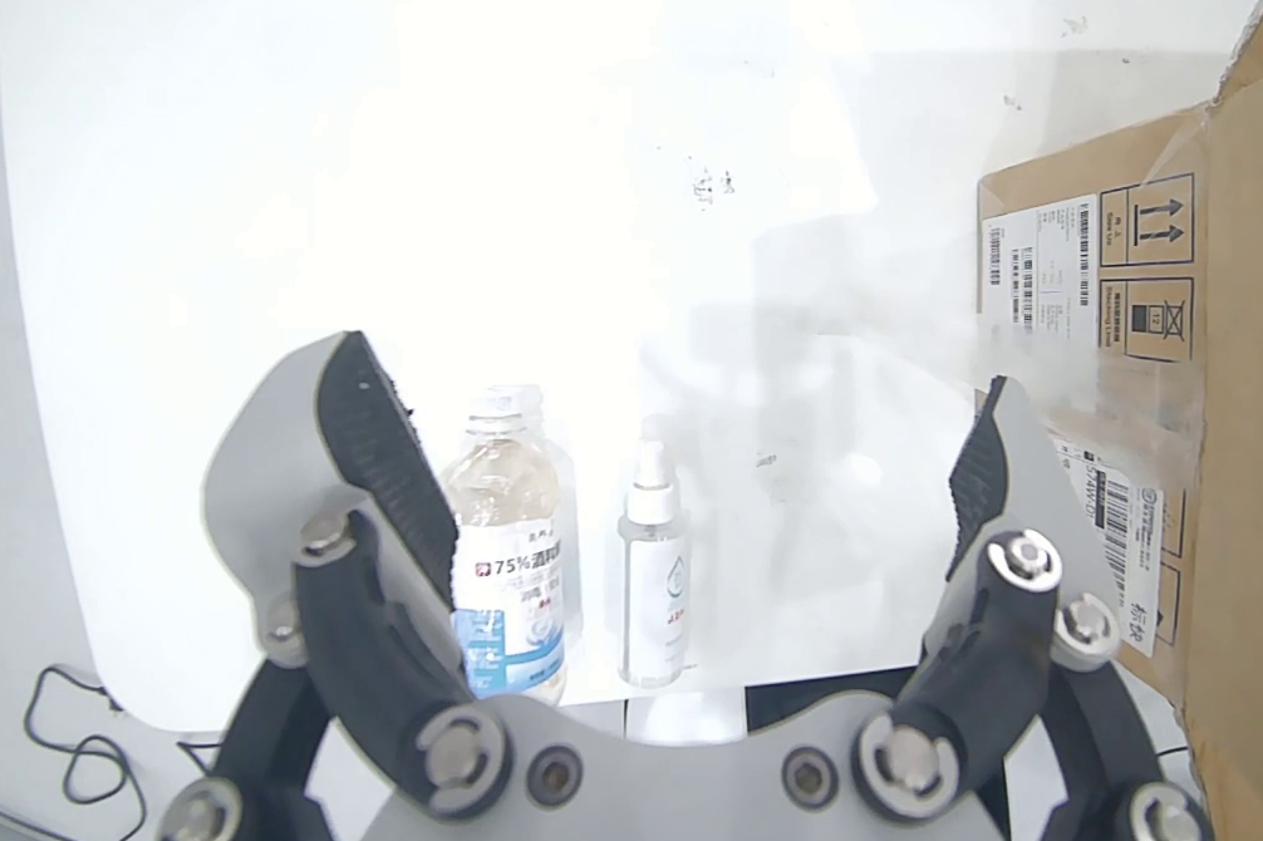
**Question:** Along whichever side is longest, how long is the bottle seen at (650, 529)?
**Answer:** Roughly 0.142 m at its longest.

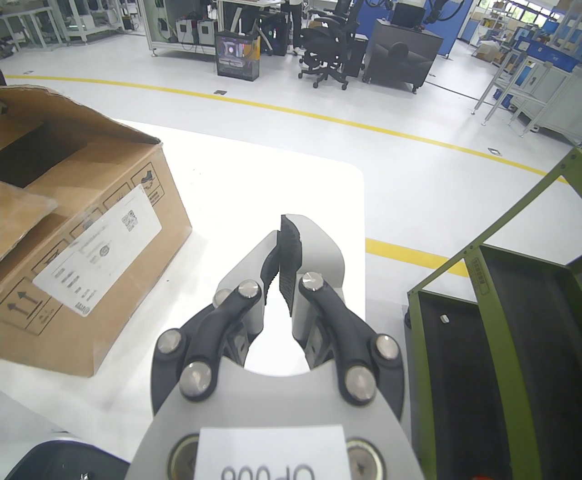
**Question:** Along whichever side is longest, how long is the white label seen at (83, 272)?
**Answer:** Roughly 0.131 m at its longest.

